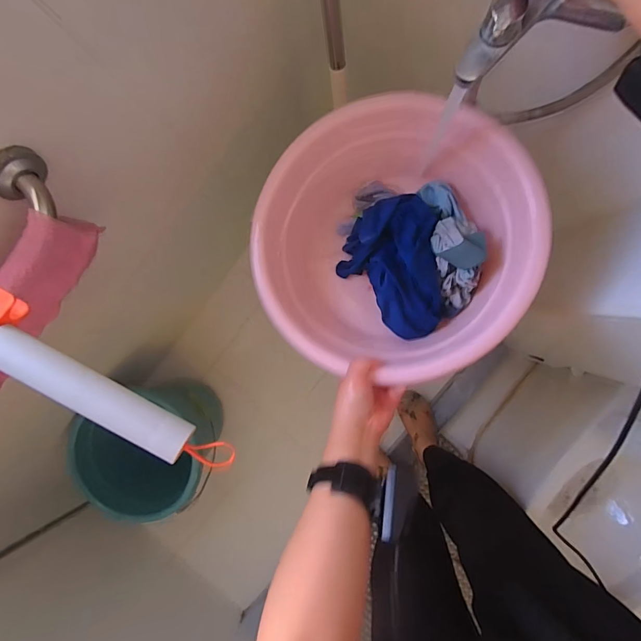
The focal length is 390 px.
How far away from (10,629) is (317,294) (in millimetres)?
1027

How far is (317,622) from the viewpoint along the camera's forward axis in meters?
0.295

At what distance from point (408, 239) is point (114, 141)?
0.508 m

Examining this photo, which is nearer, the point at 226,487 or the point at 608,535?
the point at 608,535

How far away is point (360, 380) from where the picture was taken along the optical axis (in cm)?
44.5

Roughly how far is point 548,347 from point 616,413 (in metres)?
0.333

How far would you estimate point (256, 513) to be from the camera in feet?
3.960

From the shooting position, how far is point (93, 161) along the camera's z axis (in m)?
0.617

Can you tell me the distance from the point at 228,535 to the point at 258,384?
0.470 meters

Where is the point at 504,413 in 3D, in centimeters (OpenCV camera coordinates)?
(53.3, 26.8, 111.4)

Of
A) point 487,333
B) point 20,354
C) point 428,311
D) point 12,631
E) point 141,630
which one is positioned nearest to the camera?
point 20,354

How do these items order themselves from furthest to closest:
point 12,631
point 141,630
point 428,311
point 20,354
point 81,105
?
point 141,630 > point 12,631 > point 81,105 > point 428,311 > point 20,354

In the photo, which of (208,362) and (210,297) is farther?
(208,362)

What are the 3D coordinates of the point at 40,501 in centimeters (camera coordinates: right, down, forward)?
(-76.8, 49.5, 105.6)

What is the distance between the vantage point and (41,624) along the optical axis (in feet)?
2.966

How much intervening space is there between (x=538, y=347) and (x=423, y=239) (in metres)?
0.734

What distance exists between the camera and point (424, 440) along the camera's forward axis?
107.6 cm

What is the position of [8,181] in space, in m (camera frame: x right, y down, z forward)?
(-0.314, -0.140, 0.388)

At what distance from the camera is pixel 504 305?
1.451 feet

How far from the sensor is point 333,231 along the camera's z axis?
58.2 centimetres

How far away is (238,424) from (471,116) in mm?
1093

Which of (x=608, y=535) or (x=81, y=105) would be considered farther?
(x=608, y=535)

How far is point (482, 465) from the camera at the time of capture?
3.777 ft
